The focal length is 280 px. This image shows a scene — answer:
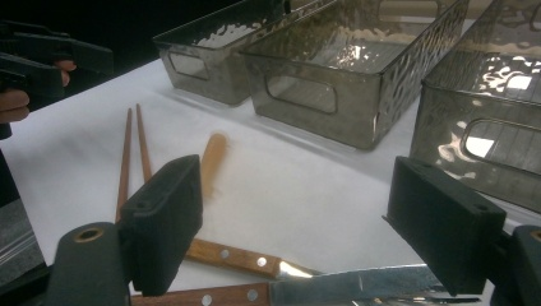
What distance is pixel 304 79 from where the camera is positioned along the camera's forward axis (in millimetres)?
253

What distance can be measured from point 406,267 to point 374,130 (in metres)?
0.114

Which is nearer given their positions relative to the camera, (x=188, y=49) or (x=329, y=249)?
(x=329, y=249)

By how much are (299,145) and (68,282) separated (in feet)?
0.786

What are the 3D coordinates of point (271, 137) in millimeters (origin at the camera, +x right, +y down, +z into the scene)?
(1, -17, 296)

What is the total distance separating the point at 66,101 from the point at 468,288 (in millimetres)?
566

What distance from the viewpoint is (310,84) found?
0.261 m

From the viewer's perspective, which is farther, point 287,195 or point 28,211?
point 28,211

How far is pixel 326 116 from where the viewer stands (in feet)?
0.852

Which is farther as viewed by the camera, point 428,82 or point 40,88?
point 40,88

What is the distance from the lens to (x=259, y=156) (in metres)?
0.275

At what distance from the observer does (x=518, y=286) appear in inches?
2.12

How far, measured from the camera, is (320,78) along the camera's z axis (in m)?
0.236

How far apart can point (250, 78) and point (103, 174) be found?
187 mm

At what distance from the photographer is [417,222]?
81 millimetres

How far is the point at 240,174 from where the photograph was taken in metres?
0.260

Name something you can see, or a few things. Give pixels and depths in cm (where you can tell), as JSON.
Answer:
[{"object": "wooden-handled knife", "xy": [211, 296]}, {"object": "amber plastic-handled utensil", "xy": [213, 160], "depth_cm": 27.9}]

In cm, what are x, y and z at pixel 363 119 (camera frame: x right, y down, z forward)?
(7.8, -2.8, 23.3)
